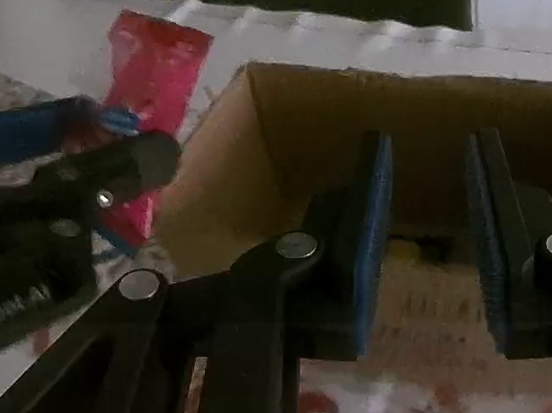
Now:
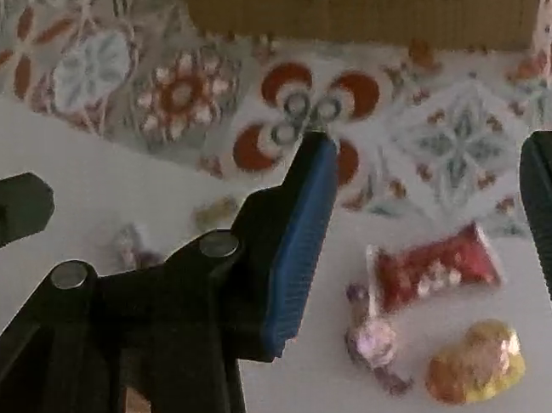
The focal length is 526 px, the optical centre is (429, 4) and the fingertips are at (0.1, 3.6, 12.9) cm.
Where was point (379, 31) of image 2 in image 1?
[407, 374]
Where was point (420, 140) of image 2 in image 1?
out of view
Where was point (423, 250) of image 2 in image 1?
out of view
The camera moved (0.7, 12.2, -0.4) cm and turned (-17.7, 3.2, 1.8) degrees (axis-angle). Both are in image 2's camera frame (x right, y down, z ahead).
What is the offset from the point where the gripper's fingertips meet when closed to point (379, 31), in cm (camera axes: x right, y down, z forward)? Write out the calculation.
Match in image 1: (407, 374)
Lens distortion: too large to triangulate
Depth by eye ≈ 32.2 cm
Right of the camera = (x - centre x) * depth / focal length = (379 - 429) * 32.2 / 526 = -3.1 cm
Down from the camera = (y - centre y) * depth / focal length = (31 - 4) * 32.2 / 526 = 1.7 cm
From the fingertips = (right, down, depth) - fingertips = (-3.1, 1.7, 32.2) - (0.1, 3.6, 12.9) = (-3.2, -1.9, 19.3) cm
Between the fingers? no
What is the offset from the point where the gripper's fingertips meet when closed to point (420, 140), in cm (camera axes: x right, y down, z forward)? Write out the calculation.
Match in image 1: out of view, so can't triangulate
Depth by eye ≈ 28.4 cm
Right of the camera ≈ -0.5 cm
Down from the camera ≈ 7.5 cm
From the fingertips = (right, down, depth) - fingertips = (-0.5, 7.5, 28.4) - (0.1, 3.6, 12.9) = (-0.6, 3.9, 15.5) cm
Between the fingers? no
